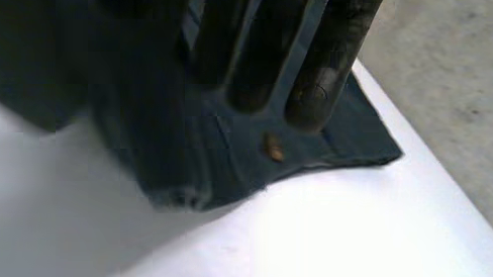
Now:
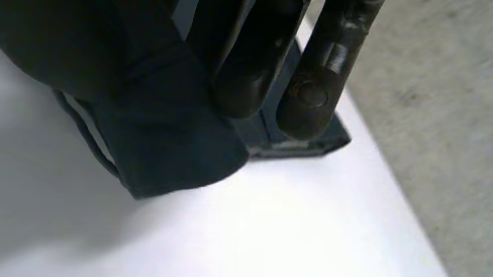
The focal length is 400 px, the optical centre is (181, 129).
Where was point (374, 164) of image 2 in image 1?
[444, 185]
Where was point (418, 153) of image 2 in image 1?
[490, 169]
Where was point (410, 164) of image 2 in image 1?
[483, 182]
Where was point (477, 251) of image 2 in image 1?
out of view
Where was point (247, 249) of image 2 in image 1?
out of view
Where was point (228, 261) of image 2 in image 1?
out of view
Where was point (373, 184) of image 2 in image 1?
[448, 205]
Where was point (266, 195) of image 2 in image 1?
[352, 222]
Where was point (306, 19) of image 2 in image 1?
hidden
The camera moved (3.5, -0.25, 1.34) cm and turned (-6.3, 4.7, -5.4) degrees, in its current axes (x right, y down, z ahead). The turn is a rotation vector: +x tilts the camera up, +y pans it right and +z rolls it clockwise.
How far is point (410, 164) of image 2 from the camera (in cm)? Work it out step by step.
Match in image 1: (483, 182)
Lens distortion: small
With the camera's turn undone = (483, 182) rotated by (6.3, -4.7, 5.4) degrees = (428, 161)
Disparity in x = 428 - 410 = 18 px
Pixels from centre = 428 - 181 = 247 px
Depth = (focal length * move right - pixels from centre * move ahead) / disparity = (400 * 3.5 - 247 * 1.34) / 18 = (1400 - 330.98) / 18 = 1069.02 / 18 = 59.4 cm
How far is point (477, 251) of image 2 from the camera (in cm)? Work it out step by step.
Match in image 1: out of view, so can't triangulate
Estimated depth ≈ 54.7 cm
